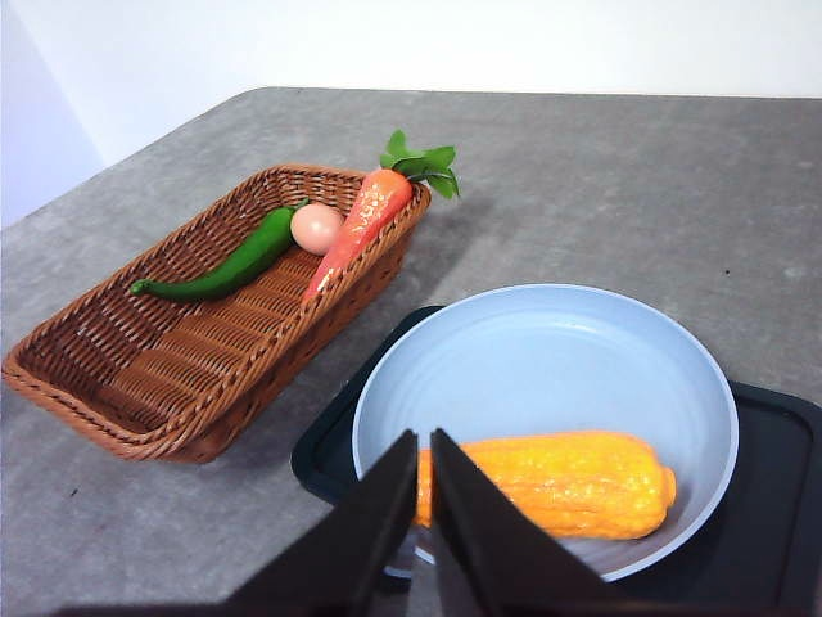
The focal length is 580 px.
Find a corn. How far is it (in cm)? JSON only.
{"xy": [561, 483], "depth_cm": 25.4}
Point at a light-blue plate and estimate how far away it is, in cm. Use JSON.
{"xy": [540, 348], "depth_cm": 36.8}
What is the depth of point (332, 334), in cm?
42.4
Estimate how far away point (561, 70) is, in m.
0.683
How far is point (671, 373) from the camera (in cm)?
32.2
